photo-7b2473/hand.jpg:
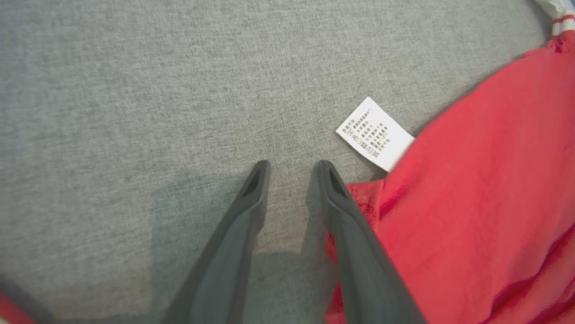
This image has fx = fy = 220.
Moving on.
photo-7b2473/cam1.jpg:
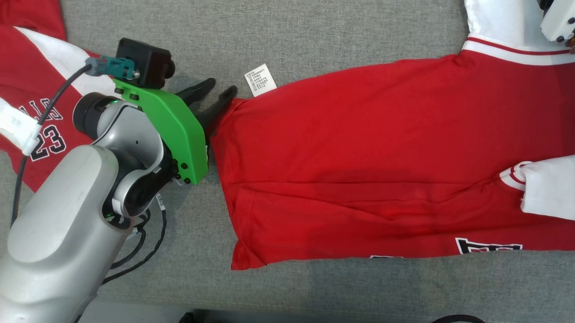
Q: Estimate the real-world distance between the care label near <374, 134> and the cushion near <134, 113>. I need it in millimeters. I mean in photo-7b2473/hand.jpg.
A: 105
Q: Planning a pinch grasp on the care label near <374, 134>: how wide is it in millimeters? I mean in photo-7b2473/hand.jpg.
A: 34
